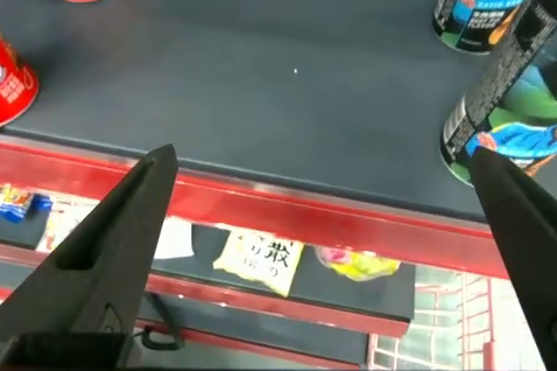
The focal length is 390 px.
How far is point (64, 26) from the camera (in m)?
0.336
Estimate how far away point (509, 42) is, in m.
0.185
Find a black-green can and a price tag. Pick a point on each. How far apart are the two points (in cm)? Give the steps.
Black-green can: pixel (551, 90), depth ≈ 17.6 cm
Price tag: pixel (259, 252), depth ≈ 64.2 cm
Difference in the image plane ≈ 24.4 cm
Depth difference = 64.2 - 17.6 = 46.6 cm
Distance = √(difference in the image plane² + depth difference²) = √(24.4² + 46.6²) = 52.6 cm
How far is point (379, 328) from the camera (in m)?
0.640
